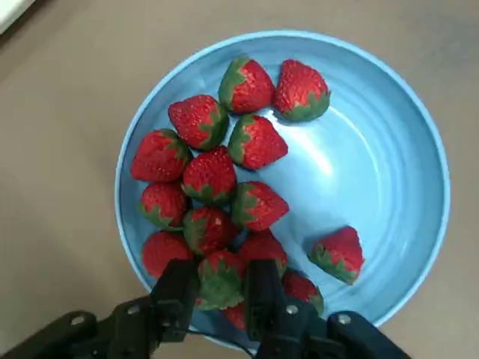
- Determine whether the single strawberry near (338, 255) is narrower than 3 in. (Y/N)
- Y.
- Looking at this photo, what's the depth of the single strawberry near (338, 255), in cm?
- 16.9 cm.
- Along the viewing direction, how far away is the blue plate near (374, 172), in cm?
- 18.5 cm.
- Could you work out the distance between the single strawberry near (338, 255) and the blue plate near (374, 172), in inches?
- 2.3 in.
